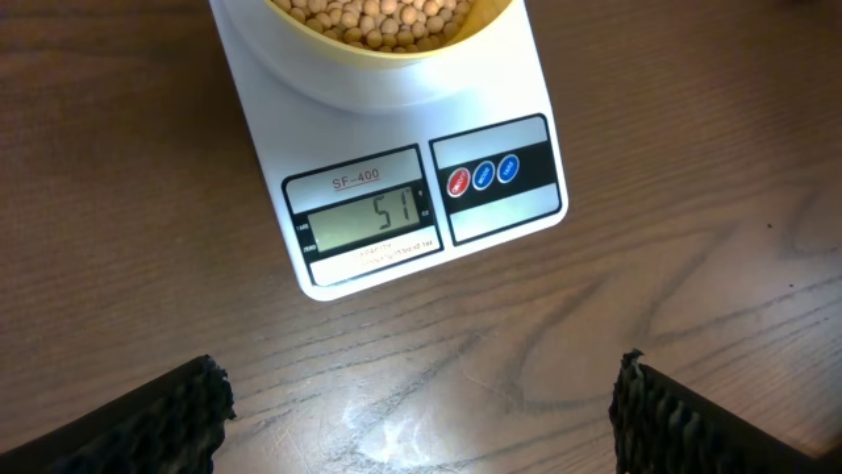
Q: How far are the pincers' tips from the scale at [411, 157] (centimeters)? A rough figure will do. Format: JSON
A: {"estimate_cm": 14}
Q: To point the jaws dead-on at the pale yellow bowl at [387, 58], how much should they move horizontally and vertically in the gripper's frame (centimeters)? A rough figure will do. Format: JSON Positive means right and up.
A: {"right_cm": -1, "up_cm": 6}
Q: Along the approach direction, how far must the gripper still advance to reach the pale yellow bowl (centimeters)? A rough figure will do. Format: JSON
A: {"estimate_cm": 9}
